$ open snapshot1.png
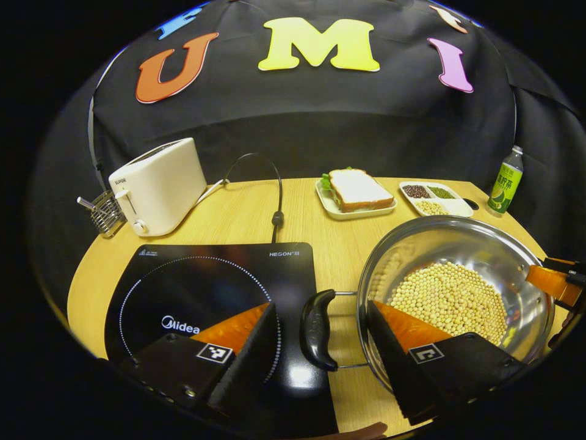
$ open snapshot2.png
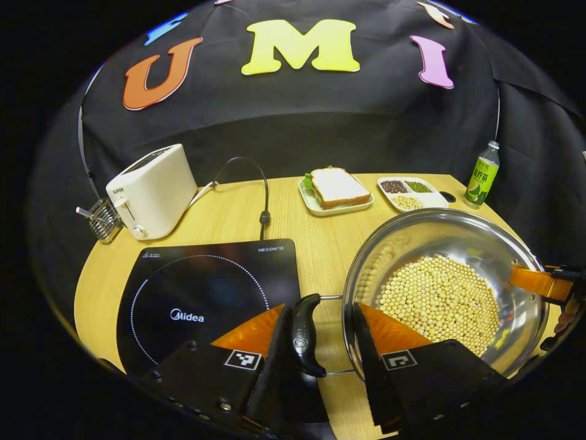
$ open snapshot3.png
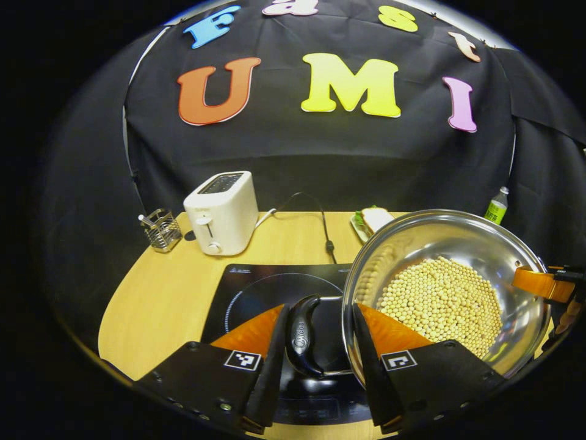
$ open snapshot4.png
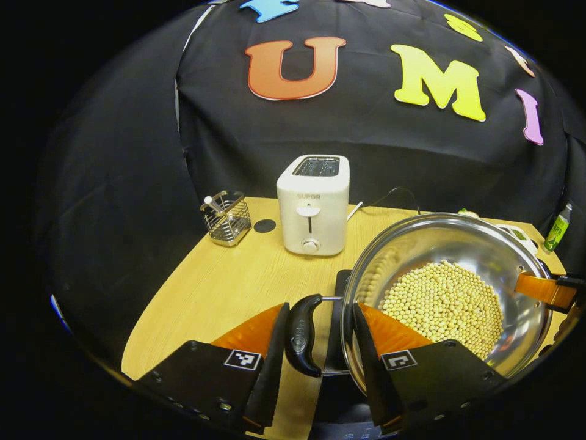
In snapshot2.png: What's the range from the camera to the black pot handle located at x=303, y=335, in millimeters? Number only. 101
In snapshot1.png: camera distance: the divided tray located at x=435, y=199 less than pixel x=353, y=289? No
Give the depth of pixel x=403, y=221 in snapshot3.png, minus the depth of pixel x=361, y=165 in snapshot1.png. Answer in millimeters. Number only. -361
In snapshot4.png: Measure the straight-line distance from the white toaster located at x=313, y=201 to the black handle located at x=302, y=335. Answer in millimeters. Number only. 227
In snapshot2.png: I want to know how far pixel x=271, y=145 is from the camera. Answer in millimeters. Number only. 561
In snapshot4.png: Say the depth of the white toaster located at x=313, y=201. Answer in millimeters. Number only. 295
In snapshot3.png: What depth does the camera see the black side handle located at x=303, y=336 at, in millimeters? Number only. 98
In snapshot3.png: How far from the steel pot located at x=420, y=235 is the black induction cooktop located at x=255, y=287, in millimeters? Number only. 272
